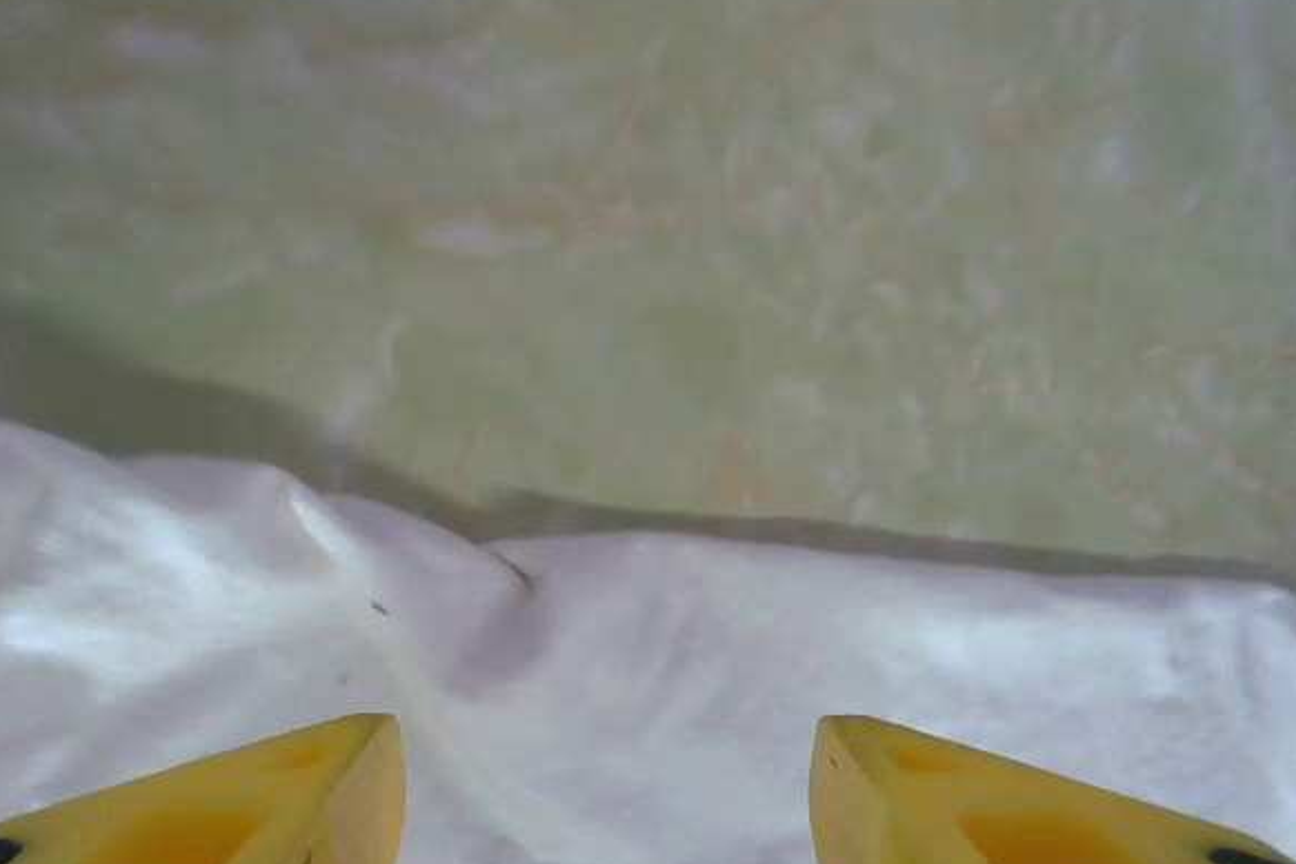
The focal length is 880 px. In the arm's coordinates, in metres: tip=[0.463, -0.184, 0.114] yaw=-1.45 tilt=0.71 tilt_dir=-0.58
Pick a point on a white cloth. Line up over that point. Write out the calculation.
White cloth: at (621, 720)
Going straight down, the gripper lands at: (377, 574)
Offset right in the picture ≈ 0.062 m
Offset up in the picture ≈ -0.041 m
Picture right, in the arm's axes = (cos(yaw), sin(yaw)) = (cos(-1.45), sin(-1.45)) = (0.121, -0.993)
Picture up, in the arm's axes = (-sin(yaw), cos(yaw)) = (0.993, 0.121)
Move = offset right × picture right + offset up × picture up = 0.062 × (0.121, -0.993) + (-0.041) × (0.993, 0.121) = (-0.033, -0.067) m
Goal = tip + move = (0.463, -0.184) + (-0.033, -0.067) = (0.430, -0.251) m
Length of the move = √((-0.033)² + (-0.067)²) = 0.075 m
Lined up to begin with (within 0.02 m)? 0.075 ≥ 0.02, so no
